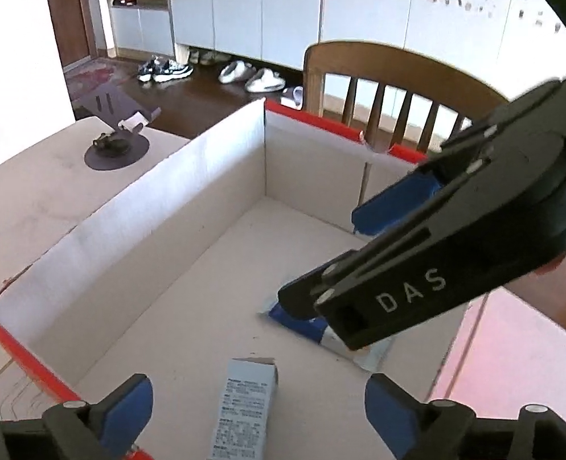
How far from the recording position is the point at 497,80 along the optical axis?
1.553 metres

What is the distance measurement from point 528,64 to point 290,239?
5.232 ft

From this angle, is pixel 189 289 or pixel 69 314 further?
pixel 189 289

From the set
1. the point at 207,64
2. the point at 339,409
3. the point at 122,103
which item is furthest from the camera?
the point at 207,64

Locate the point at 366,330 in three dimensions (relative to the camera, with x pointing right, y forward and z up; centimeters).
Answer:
(2.7, 12.9, -3.1)

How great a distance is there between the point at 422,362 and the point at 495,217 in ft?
0.759

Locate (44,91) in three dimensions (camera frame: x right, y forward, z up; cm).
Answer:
(-70.9, 110.3, 44.0)

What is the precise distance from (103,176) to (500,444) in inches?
18.34

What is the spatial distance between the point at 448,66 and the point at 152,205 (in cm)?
60.6

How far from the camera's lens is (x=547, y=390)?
0.924 feet

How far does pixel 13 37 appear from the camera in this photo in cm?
92.9

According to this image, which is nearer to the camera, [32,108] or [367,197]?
[367,197]

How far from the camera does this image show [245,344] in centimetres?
30.5

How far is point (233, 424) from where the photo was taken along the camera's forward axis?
227 mm

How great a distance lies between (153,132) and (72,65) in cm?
276.6

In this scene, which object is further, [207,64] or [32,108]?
[207,64]

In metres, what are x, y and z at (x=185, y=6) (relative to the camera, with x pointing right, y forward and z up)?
(-0.546, 2.215, 1.326)

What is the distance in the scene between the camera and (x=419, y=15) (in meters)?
1.582

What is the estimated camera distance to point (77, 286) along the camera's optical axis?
0.246 metres

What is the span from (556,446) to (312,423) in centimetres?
21.2

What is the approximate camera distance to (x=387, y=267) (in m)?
0.117

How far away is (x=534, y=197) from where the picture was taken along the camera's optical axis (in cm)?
8.8

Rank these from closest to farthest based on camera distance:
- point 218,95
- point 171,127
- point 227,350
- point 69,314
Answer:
point 69,314, point 227,350, point 171,127, point 218,95
